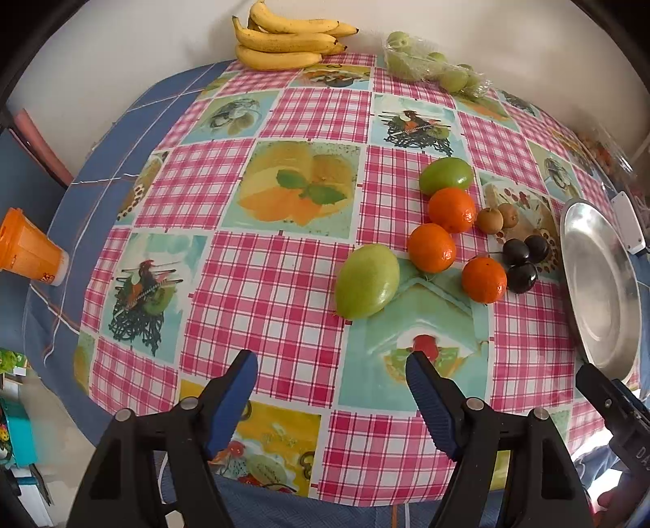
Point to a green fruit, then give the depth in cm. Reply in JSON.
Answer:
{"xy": [367, 281], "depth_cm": 15.3}

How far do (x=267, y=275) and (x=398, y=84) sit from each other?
34.8 centimetres

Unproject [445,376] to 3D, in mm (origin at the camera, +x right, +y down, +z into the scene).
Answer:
(85, 67, 161)

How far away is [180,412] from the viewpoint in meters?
0.065

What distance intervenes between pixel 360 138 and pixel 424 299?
0.185m

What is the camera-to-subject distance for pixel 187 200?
218 millimetres

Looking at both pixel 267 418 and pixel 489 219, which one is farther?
pixel 489 219

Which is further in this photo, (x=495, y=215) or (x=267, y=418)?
(x=495, y=215)

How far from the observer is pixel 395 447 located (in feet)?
0.473

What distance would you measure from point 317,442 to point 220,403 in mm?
105

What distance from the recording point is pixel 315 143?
235 millimetres

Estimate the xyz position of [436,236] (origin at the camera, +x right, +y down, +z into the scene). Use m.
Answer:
(0.076, -0.035, 0.163)

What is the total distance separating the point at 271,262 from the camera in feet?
0.633

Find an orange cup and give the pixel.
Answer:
[29, 254]

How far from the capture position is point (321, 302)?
182 mm

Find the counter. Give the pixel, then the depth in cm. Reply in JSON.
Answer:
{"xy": [284, 276], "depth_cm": 18.9}

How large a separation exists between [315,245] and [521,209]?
23.1cm

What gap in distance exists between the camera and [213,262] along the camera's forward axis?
19.5cm

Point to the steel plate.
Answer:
(601, 284)

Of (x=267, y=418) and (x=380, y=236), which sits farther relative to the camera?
(x=380, y=236)

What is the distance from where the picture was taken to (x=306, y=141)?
23.5cm
